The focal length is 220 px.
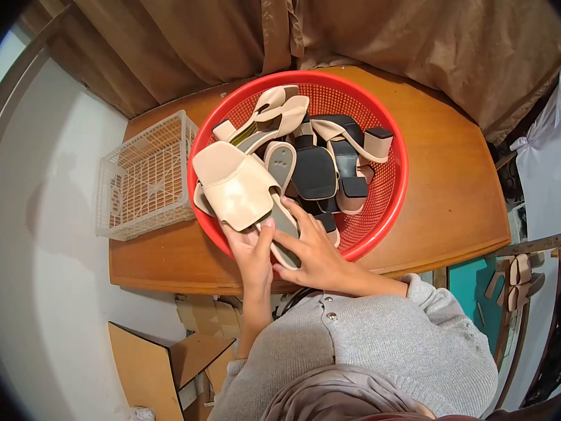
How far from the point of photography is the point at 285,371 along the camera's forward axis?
0.582ft

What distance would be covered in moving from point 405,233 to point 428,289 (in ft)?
0.853

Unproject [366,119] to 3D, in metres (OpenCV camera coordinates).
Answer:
(0.204, -0.219, 0.457)

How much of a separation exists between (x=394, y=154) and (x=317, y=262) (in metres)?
0.280

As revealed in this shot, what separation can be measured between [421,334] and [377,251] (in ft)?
1.233

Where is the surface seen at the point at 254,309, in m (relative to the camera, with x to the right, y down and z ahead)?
(-0.041, 0.147, 0.298)

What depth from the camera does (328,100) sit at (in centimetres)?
50.2

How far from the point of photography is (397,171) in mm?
375

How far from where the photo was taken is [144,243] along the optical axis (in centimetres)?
65.2

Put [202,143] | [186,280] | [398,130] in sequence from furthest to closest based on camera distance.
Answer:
1. [186,280]
2. [202,143]
3. [398,130]

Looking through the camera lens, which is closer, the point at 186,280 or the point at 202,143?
the point at 202,143

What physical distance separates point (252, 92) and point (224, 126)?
4.83 inches

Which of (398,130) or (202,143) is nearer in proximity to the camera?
(398,130)

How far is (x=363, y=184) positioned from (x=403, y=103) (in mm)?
489

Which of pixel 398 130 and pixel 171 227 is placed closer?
pixel 398 130

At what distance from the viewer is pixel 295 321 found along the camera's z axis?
0.774ft

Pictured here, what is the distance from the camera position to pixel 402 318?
19.4cm

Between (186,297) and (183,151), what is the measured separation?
1021 mm

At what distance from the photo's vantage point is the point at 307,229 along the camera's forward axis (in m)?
0.298

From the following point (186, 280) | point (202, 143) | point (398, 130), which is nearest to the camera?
point (398, 130)

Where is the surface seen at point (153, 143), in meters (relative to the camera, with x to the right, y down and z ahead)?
(-0.459, -0.239, 0.651)

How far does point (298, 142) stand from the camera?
506 millimetres

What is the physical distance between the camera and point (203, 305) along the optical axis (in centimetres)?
117.1
